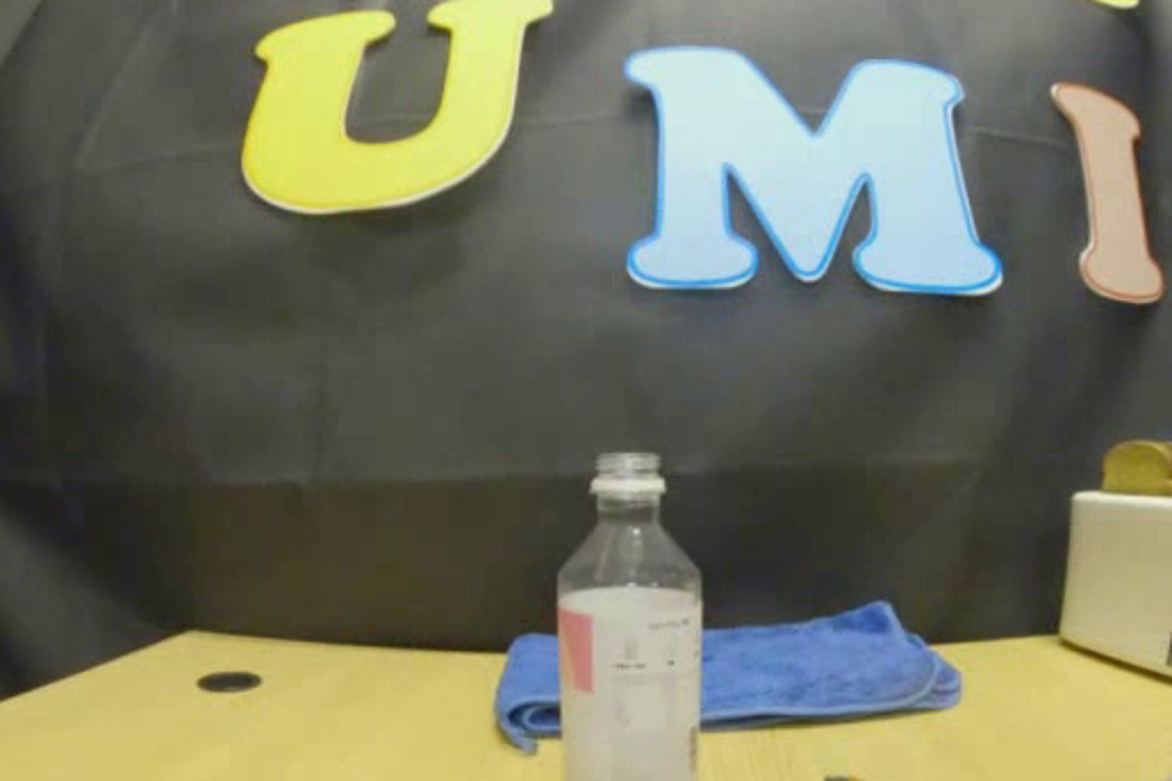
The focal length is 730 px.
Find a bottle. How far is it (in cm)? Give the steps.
Pixel: (624, 577)
Endpoints: (560, 660), (699, 660)
Size in pixels = 699 - 560 = 139 px
Actual size: about 5.9 cm
Distance from the camera = focal length * actual size / size in pixels = 730 * 5.9 / 139 = 31.0 cm
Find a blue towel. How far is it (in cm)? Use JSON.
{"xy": [827, 668], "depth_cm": 54.0}
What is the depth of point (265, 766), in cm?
39.6
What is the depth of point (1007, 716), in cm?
46.2
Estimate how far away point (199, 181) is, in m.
0.626
